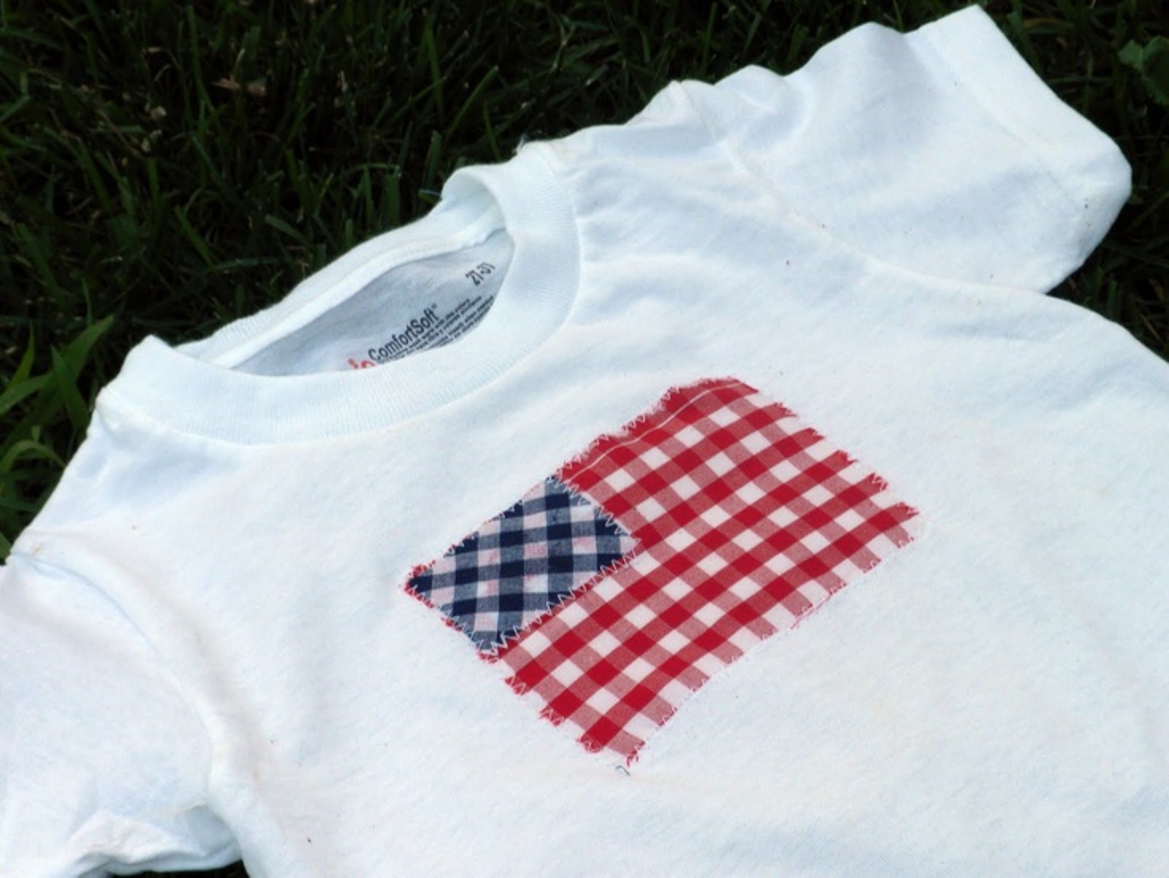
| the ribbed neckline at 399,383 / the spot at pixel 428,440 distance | 2cm |
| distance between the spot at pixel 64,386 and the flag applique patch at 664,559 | 24cm |
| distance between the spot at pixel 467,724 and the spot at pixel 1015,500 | 18cm |
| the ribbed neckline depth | 73cm |
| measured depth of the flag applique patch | 71cm |
